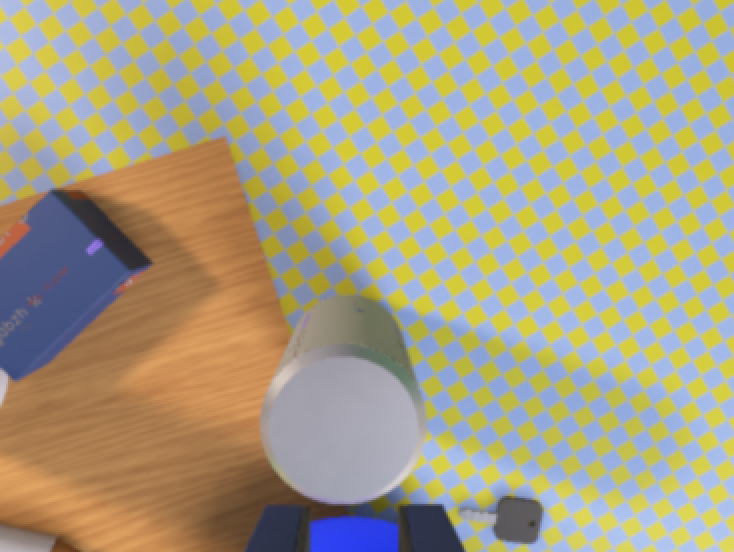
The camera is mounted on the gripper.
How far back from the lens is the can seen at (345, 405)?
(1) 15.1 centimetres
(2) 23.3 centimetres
2

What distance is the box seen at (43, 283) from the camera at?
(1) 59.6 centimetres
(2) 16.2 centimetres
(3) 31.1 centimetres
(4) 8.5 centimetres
3

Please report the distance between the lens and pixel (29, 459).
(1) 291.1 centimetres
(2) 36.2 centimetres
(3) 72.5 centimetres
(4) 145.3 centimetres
2

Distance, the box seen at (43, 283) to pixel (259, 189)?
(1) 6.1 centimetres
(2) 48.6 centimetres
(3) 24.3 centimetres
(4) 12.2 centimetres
4

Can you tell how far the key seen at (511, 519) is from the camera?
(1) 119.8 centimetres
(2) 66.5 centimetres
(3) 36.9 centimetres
3

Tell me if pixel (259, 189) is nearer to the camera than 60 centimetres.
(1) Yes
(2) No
1

